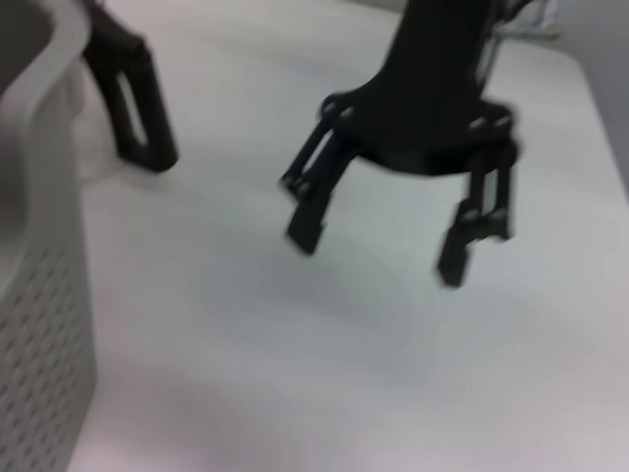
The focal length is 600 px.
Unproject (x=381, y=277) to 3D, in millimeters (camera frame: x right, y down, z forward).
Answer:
(48, 25, 387)

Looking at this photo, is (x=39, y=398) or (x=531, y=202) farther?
(x=531, y=202)

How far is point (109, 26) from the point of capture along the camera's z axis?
0.324m

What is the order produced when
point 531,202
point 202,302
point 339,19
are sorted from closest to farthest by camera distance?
point 202,302 → point 531,202 → point 339,19

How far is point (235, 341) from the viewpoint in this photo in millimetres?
334

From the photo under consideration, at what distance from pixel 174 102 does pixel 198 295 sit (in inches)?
8.11

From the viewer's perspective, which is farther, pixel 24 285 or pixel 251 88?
pixel 251 88

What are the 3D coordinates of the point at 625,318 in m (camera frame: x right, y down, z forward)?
(0.208, 0.051, 0.396)

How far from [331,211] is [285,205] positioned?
0.033 metres

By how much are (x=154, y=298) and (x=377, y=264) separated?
0.474 ft

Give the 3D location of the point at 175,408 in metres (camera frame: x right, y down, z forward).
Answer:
(-0.066, 0.084, 0.299)

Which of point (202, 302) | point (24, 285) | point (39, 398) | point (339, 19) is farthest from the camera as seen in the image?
point (339, 19)

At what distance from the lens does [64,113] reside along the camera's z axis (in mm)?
171

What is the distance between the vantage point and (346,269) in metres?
0.387

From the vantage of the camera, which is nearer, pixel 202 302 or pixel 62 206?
pixel 62 206

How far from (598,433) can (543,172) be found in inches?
9.57

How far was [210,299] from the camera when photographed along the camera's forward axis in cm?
35.2

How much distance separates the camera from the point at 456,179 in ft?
1.571

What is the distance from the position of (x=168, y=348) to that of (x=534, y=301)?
235 millimetres

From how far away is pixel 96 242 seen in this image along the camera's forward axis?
370 mm

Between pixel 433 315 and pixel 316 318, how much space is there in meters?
0.074

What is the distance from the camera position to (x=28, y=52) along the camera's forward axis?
215 millimetres

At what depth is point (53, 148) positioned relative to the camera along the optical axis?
17.0cm
